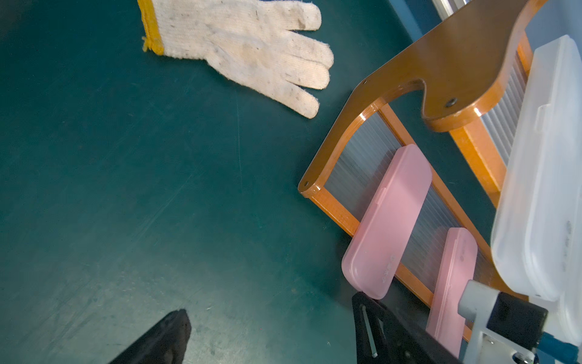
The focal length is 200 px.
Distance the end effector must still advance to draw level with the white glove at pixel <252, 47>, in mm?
197mm
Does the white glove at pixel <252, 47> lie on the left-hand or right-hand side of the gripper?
Left
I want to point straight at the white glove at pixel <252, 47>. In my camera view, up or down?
Up
